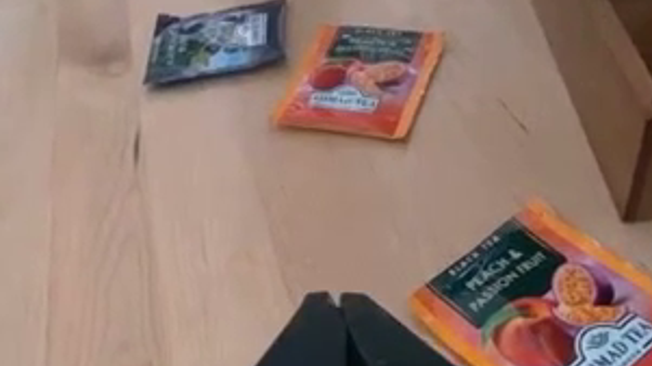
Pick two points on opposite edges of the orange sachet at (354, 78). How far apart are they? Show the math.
Physical size ≈ 6.2 cm
Opposite edges: (298, 72), (425, 86)
Size in the image = √((425 − 298)² + (86 − 72)²) = 128 px
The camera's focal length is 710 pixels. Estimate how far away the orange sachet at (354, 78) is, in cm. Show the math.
Depth = focal length × physical size / size in the image = 710 × 6.2 / 128 = 34.4 cm
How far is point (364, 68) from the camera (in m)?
0.335
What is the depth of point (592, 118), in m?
0.270
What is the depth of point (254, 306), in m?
0.259
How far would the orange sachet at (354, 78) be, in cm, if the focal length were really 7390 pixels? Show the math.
Depth = focal length × physical size / size in the image = 7390 × 6.2 / 128 = 358.0 cm
